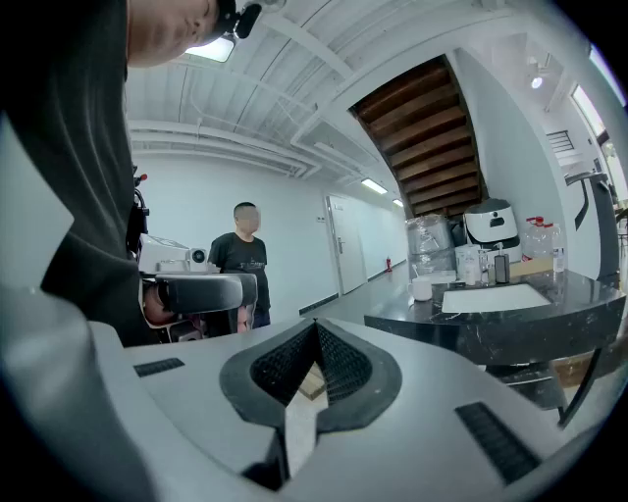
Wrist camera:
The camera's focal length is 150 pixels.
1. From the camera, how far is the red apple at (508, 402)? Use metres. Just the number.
not in view
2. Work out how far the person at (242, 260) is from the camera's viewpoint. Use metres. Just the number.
1.01
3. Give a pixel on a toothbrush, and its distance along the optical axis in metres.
no toothbrush visible
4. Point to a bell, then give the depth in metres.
bell not visible
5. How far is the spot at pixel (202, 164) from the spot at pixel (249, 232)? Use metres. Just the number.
1.40
